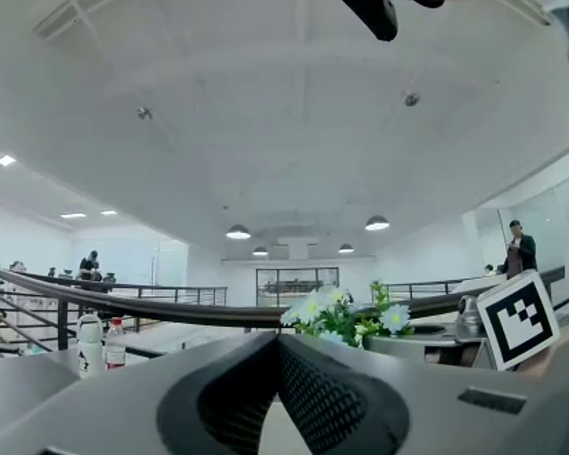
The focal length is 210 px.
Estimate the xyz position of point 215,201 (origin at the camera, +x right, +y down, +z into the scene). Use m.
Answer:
(-1.867, -0.694, 5.464)

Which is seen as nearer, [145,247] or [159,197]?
[159,197]

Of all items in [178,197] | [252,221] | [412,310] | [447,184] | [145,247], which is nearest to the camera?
[412,310]

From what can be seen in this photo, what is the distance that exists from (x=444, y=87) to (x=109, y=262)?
816.6cm

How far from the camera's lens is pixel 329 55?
6.697 feet

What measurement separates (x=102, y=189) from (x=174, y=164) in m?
1.616

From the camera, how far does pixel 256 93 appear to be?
102.35 inches

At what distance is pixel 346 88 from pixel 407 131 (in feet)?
4.760

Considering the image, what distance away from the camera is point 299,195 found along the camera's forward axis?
519.2 centimetres

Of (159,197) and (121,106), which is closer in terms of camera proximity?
(121,106)

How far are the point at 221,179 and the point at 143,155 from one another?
1797 mm

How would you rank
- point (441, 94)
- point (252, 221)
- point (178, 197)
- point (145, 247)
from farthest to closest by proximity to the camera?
point (252, 221), point (145, 247), point (178, 197), point (441, 94)

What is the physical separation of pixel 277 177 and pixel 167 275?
3.806 m

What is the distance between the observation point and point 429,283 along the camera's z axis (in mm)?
4203

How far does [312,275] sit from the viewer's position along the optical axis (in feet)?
22.327

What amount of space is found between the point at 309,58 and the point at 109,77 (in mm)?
2631

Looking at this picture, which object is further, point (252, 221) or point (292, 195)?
point (252, 221)

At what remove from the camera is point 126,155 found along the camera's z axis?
8.866ft

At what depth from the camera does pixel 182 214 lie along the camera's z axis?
4.478 m

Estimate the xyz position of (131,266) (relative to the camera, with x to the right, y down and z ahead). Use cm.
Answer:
(-413.4, 106.8, 484.5)

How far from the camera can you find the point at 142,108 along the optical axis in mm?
1861

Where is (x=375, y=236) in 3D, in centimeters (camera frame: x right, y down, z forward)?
(304.4, 30.1, 666.2)

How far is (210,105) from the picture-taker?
2.745m
